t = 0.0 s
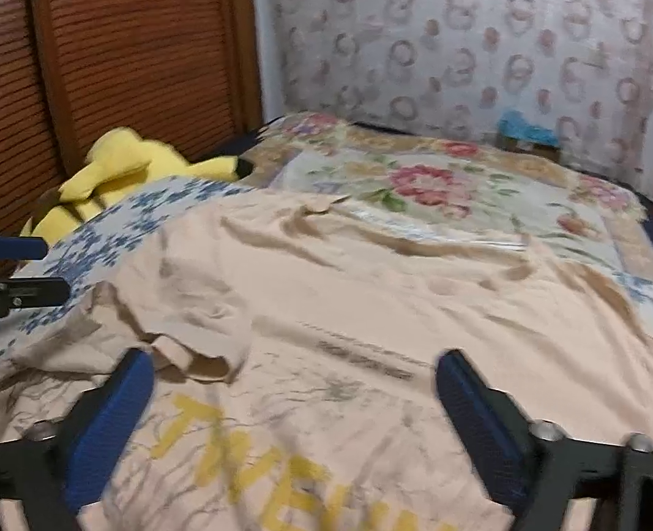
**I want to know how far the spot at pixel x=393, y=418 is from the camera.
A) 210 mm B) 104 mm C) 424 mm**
A) 210 mm

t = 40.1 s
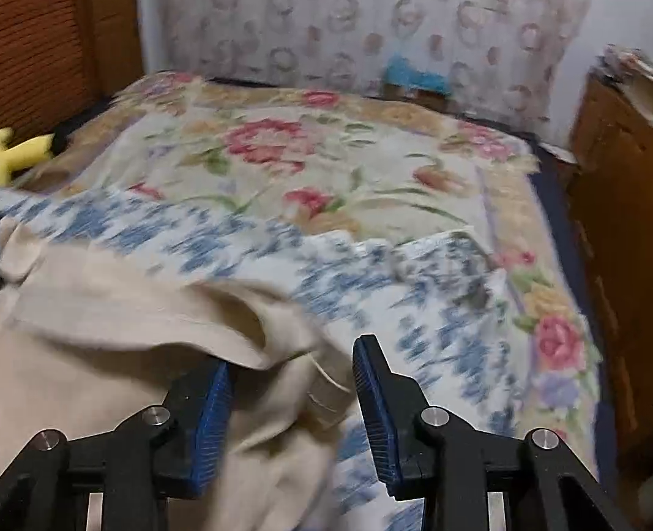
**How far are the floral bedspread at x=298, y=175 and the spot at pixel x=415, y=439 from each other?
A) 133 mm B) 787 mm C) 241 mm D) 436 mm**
B) 787 mm

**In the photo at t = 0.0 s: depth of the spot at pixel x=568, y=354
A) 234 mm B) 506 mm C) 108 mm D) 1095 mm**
A) 234 mm

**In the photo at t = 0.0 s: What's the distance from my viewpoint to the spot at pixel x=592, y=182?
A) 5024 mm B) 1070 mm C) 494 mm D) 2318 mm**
B) 1070 mm

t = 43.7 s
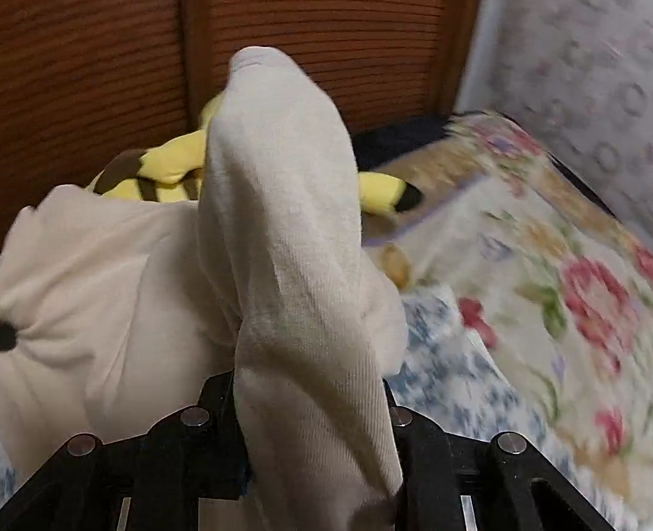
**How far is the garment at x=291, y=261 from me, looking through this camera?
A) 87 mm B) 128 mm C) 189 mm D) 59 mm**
A) 87 mm

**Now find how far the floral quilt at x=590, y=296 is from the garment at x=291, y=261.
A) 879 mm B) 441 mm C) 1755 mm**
A) 879 mm

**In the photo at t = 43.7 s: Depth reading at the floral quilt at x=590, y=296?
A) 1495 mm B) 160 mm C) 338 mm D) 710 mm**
D) 710 mm

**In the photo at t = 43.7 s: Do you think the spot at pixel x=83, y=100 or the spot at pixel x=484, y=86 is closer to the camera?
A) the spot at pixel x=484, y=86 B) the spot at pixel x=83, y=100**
B) the spot at pixel x=83, y=100

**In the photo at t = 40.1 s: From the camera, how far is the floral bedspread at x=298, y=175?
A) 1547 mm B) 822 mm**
B) 822 mm

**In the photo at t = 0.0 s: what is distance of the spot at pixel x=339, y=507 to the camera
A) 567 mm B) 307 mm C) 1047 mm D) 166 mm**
D) 166 mm

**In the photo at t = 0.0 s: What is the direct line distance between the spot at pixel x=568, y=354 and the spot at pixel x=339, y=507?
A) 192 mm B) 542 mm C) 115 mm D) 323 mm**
A) 192 mm

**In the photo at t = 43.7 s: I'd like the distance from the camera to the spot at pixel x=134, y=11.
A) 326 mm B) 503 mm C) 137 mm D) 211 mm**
B) 503 mm

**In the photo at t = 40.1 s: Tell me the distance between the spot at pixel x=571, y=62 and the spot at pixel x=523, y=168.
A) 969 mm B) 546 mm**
A) 969 mm

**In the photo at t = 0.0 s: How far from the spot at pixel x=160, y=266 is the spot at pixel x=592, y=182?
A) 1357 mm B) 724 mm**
A) 1357 mm

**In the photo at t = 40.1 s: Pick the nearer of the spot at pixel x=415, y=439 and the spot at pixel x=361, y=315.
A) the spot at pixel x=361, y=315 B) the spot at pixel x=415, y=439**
B) the spot at pixel x=415, y=439

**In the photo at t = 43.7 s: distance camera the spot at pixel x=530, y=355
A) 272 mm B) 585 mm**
B) 585 mm

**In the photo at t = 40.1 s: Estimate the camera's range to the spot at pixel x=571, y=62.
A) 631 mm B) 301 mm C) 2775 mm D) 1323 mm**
D) 1323 mm

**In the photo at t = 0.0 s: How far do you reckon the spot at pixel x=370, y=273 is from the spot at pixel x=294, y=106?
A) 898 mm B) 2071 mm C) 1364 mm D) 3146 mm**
B) 2071 mm

